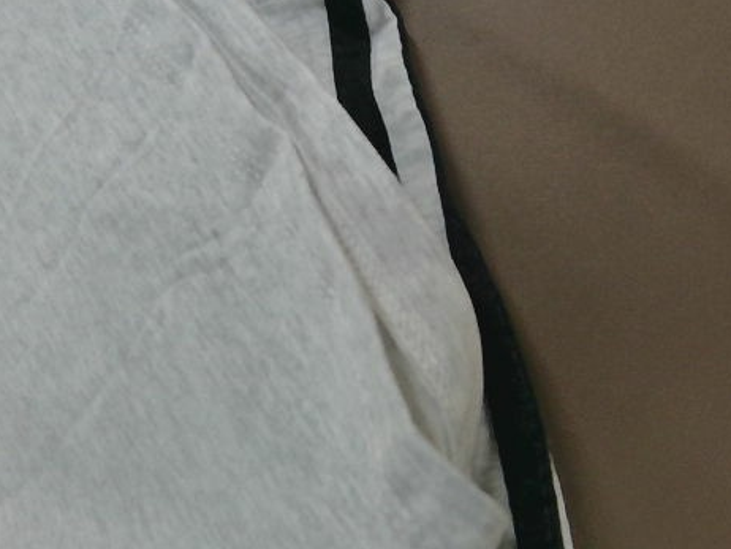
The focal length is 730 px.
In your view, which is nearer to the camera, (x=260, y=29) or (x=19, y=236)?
(x=260, y=29)

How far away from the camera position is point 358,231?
0.202m

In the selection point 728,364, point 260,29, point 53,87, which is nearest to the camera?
point 728,364

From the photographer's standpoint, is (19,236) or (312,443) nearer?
(312,443)

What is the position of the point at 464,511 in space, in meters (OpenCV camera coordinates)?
(0.025, 0.059, 0.185)

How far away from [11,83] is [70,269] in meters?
0.065

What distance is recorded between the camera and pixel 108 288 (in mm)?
227

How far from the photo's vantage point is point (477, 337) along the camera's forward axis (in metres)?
0.194

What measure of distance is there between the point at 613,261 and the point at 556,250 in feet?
0.049

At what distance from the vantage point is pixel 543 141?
0.643 feet

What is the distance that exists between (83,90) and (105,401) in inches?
3.83

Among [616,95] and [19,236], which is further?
[19,236]

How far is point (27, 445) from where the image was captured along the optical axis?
0.781 ft

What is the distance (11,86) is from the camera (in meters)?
0.237

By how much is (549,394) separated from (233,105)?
4.80 inches

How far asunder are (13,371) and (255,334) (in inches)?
3.46

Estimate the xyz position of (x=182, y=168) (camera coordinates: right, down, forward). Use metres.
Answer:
(-0.055, -0.032, 0.220)

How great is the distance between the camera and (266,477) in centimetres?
21.0

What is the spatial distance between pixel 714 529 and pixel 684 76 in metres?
0.116

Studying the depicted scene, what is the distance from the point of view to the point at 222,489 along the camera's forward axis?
0.215m

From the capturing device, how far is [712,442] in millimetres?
187

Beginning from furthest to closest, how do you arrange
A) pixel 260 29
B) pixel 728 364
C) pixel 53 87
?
pixel 53 87, pixel 260 29, pixel 728 364

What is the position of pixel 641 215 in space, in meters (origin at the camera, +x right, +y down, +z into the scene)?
(0.072, -0.015, 0.190)
